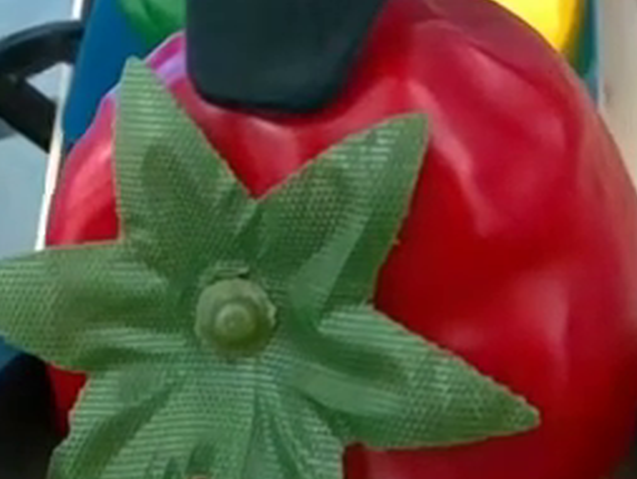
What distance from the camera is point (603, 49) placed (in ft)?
1.232

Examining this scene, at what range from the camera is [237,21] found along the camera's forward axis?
0.224ft

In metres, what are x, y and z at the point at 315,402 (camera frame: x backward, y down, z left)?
(-0.073, 0.014, 0.000)

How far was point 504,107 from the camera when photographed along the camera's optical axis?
0.241ft

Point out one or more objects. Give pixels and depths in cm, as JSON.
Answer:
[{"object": "green leaf cap", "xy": [248, 328], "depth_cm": 7.3}]

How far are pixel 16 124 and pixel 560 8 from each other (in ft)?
1.196

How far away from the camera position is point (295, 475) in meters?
0.073

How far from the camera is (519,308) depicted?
7.4cm

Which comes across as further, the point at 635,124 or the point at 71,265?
the point at 635,124

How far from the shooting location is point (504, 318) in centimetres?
7.4

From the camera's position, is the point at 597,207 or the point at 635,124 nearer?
the point at 597,207

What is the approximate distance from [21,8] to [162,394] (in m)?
2.051

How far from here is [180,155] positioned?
7.2cm

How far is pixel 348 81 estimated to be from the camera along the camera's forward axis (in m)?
0.072

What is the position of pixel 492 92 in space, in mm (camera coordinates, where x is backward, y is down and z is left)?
(-74, -13, -15)

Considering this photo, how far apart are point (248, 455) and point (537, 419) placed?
2.5cm

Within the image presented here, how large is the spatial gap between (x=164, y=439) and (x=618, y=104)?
332 millimetres

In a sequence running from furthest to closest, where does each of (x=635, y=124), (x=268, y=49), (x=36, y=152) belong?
(x=36, y=152) > (x=635, y=124) > (x=268, y=49)
